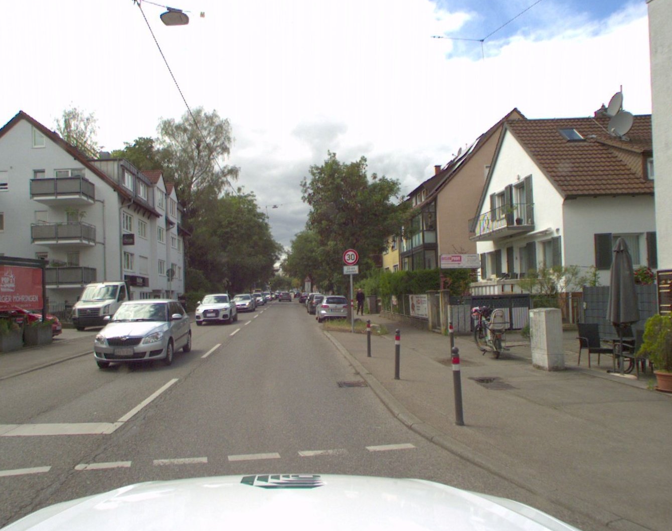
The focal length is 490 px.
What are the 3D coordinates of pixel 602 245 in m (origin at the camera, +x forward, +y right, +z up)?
(19.39, 9.57, 0.67)

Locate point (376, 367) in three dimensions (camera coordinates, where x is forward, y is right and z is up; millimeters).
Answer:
(9818, 757, -2028)

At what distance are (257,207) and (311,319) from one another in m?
36.8

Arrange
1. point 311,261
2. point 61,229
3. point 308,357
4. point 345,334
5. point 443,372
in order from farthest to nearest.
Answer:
point 311,261 > point 61,229 > point 345,334 > point 308,357 > point 443,372

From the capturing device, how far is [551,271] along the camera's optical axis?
17.7m

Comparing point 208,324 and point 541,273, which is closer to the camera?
point 541,273

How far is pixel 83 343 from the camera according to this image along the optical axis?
15344 millimetres

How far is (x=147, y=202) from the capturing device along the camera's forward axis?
36.3 metres

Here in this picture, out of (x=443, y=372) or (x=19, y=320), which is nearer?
(x=443, y=372)

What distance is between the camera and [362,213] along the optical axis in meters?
20.1

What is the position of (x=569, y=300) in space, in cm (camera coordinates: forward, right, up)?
(1928, 844, -134)

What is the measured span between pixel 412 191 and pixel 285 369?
108ft

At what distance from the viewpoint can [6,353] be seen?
12.3 meters

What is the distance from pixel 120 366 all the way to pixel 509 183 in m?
19.5

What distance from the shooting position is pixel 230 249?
58603 millimetres

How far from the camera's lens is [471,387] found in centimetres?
796

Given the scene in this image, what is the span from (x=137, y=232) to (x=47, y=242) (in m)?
6.91

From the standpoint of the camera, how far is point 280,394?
7.31 meters

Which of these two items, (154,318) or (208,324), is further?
(208,324)

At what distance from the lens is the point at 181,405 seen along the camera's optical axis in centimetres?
664

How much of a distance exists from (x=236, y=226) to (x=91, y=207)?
31449mm

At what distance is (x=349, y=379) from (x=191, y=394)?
2.83 metres

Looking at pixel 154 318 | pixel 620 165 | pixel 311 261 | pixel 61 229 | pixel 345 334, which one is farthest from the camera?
pixel 311 261
